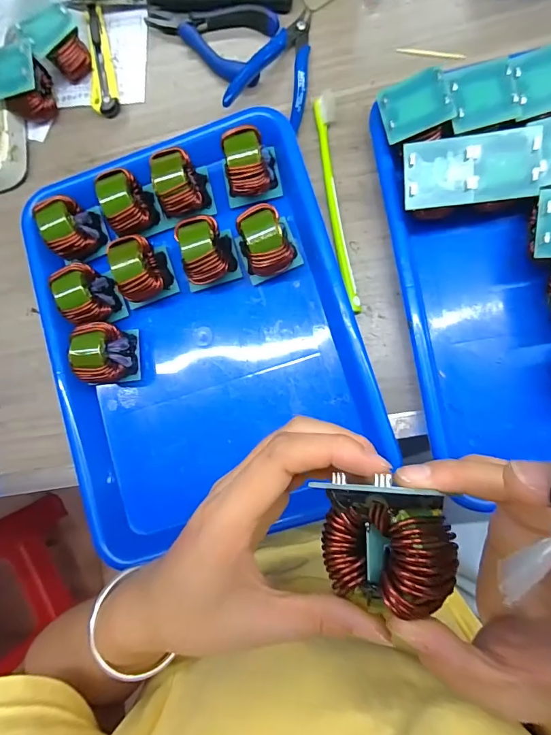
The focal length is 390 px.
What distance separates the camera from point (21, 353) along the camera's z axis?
1.198ft

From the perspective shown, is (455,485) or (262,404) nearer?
(455,485)

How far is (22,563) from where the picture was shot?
90.9 centimetres

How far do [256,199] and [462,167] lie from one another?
16.1 cm

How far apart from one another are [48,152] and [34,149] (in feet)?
0.049

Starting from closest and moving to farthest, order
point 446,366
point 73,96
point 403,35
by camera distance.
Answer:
point 446,366 < point 403,35 < point 73,96

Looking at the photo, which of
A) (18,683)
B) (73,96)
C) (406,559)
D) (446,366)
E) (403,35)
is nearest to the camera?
(406,559)

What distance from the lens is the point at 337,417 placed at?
1.040ft

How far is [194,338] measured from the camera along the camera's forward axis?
0.342m

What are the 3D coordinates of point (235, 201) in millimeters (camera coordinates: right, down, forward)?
(-35, -145, 342)

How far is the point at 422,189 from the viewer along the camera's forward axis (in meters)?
0.279

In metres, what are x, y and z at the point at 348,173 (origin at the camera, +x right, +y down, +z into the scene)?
(0.063, -0.166, 0.337)

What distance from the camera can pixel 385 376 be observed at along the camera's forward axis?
321mm

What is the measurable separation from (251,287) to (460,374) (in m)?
0.183

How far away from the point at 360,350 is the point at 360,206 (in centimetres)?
13.2

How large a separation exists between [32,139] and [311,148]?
0.900ft

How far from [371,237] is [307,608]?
0.914 feet

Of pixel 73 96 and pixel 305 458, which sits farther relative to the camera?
pixel 73 96

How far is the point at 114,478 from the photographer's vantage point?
0.334m

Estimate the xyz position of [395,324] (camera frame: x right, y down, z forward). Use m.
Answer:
(0.099, -0.035, 0.321)

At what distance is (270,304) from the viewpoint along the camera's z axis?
13.15 inches

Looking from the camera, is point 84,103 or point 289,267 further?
point 84,103

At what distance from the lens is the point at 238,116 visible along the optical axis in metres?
0.325
